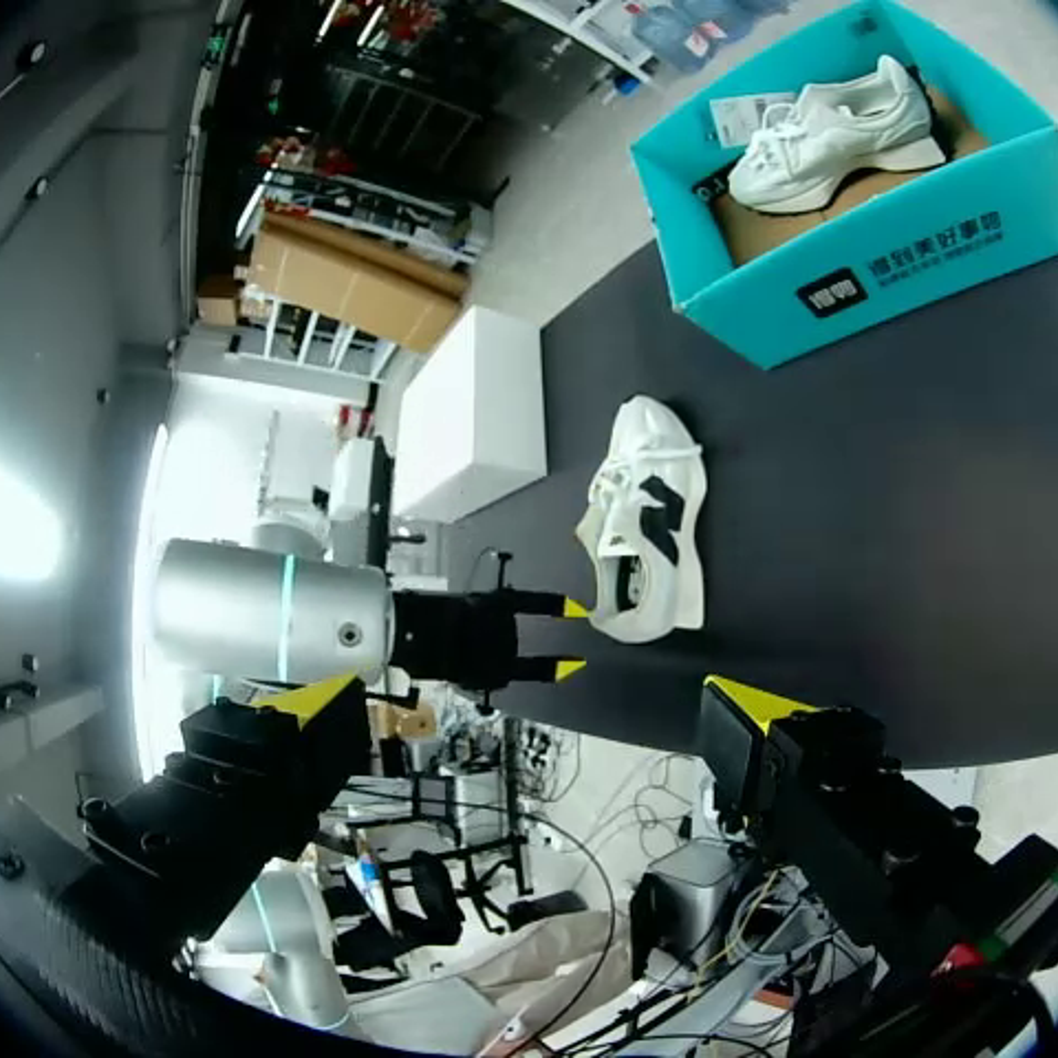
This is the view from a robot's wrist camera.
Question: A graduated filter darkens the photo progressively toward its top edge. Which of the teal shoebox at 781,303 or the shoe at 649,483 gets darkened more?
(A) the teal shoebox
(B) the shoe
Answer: A

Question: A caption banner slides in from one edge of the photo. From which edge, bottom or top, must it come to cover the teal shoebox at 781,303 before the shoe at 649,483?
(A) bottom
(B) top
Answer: B

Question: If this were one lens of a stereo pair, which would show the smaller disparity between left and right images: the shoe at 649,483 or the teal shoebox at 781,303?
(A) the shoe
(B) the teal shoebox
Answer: A

